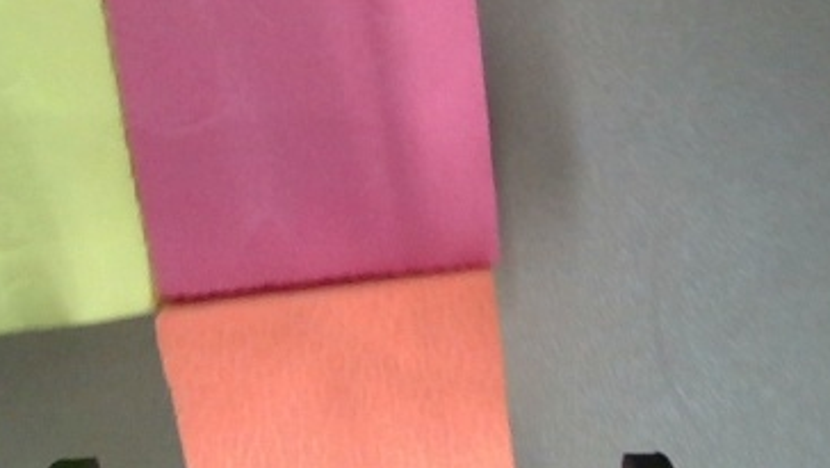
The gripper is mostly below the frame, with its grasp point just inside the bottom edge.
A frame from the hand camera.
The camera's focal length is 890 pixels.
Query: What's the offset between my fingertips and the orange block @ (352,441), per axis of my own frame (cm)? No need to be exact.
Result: About 0 cm left, 1 cm up and 1 cm back.
